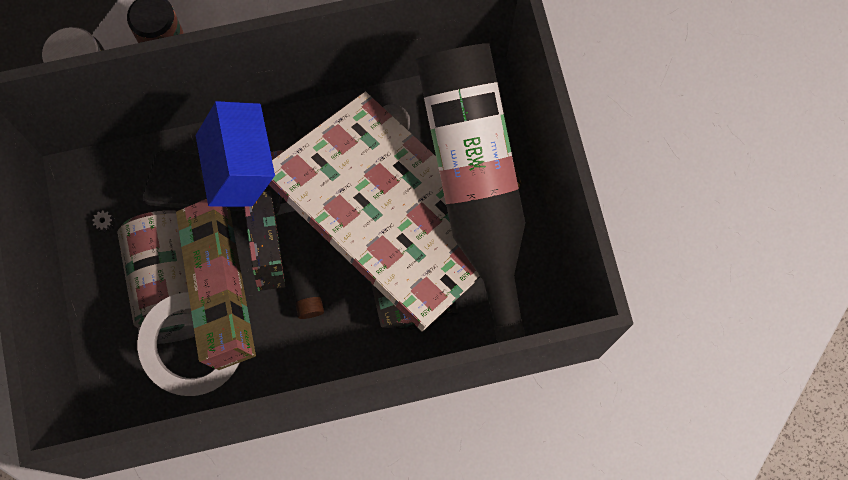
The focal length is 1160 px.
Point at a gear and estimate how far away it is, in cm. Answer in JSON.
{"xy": [101, 219], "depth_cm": 136.9}
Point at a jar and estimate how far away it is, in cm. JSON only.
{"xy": [155, 270], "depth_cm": 127.6}
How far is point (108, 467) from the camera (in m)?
1.256
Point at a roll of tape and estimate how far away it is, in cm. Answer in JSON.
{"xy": [154, 362], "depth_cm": 123.7}
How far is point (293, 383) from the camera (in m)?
1.332
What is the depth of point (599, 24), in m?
1.451
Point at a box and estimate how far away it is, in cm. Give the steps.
Pixel: (234, 154)
Edges: (225, 102), (244, 205)
Size in pixels = √((244 − 225)² + (205 − 102)²) = 105 px
Real size ≈ 10.7 cm
Distance = focal length × real size / size in pixels = 1160 × 10.7 / 105 = 118.2 cm
